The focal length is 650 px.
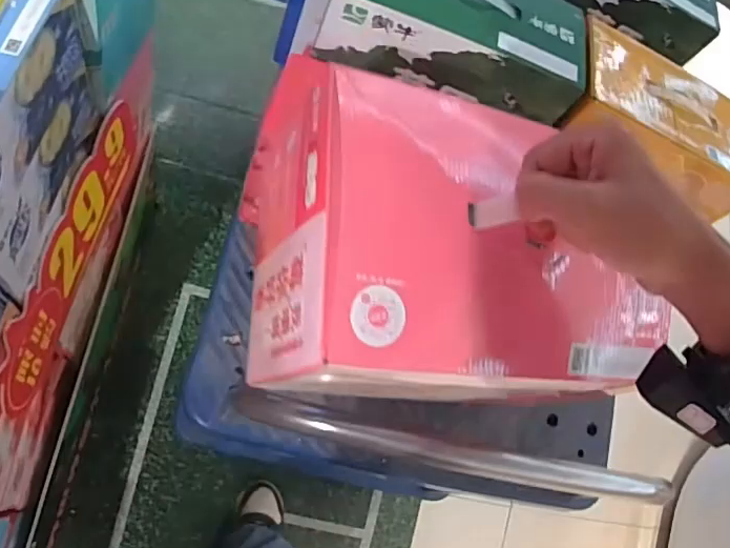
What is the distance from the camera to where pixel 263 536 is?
1148mm

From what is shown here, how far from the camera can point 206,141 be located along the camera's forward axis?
1.604m

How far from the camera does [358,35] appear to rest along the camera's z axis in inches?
23.69

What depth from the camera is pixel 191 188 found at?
153.0 centimetres

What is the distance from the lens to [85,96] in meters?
0.678

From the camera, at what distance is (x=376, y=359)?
0.338 meters

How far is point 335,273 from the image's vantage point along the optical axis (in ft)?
1.088

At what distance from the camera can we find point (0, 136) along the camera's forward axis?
487 millimetres
